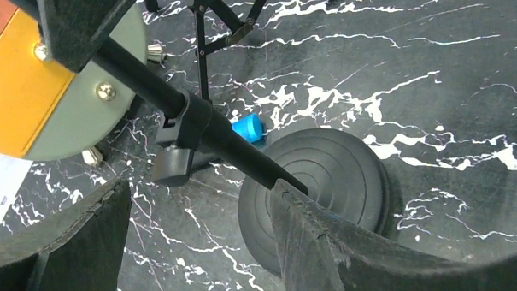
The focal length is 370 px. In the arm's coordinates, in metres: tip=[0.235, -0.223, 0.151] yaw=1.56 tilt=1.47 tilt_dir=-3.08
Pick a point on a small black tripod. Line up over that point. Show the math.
Small black tripod: at (208, 3)
Spot straight below the gripper: (331, 256)
Error right in the picture ≈ -0.046 m
Error up in the picture ≈ 0.222 m
Picture right, in the arm's axes = (cos(yaw), sin(yaw)) = (cos(1.56), sin(1.56)) = (0.011, 1.000)
Picture up, in the arm's axes = (-sin(yaw), cos(yaw)) = (-1.000, 0.011)
Move = error right × picture right + error up × picture up = -0.046 × (0.011, 1.000) + 0.222 × (-1.000, 0.011) = (-0.223, -0.044) m
Goal = tip + move = (0.235, -0.223) + (-0.223, -0.044) = (0.012, -0.267) m
Distance to move = √((-0.223)² + (-0.044)²) = 0.227 m
Lined up already (within 0.02 m)? 0.227 ≥ 0.02, so no
